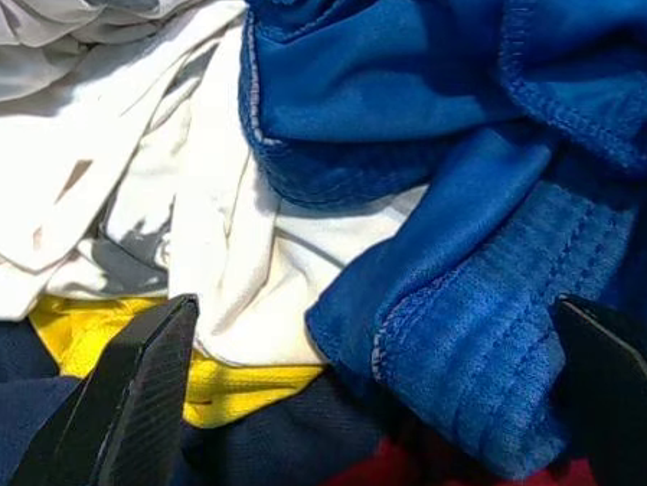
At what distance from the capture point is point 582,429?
0.094 m

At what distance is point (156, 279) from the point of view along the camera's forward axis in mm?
186

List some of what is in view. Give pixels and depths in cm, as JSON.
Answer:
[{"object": "blue garment", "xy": [535, 116], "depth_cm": 12.8}]

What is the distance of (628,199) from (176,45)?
0.157 metres

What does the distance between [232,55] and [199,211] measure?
0.201 feet

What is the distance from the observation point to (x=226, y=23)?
21.0 centimetres

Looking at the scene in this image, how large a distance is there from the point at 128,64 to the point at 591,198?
160 millimetres

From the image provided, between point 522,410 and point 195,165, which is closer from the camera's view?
point 522,410

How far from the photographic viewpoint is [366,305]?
0.134 m

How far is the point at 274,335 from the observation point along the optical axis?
0.542 feet

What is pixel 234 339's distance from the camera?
0.547 feet

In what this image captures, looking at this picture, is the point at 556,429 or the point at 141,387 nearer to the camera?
the point at 141,387

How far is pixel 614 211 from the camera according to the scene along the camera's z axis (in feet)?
0.399

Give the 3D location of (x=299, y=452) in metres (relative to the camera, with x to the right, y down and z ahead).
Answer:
(-0.007, 0.057, 0.159)

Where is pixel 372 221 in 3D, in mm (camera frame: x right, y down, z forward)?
(14, -6, 163)

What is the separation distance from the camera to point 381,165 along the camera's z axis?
0.519 ft

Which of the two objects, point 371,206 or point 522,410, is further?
point 371,206

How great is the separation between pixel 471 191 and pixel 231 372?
0.085 metres
